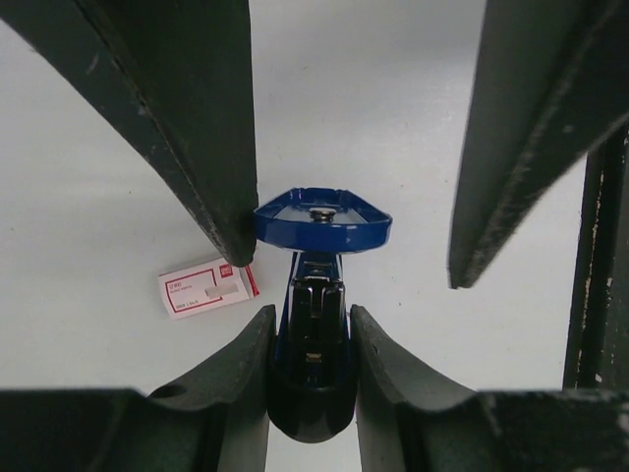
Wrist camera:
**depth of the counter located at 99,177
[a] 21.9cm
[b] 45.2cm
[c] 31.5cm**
[c] 31.5cm

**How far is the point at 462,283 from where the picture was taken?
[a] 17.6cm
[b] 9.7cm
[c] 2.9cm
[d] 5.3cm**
[b] 9.7cm

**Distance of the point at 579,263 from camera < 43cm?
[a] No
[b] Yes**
[b] Yes

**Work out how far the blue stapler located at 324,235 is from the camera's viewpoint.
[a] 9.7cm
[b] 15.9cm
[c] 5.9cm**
[a] 9.7cm

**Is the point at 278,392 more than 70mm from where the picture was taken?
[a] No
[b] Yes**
[b] Yes

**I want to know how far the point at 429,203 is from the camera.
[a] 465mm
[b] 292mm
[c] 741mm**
[b] 292mm

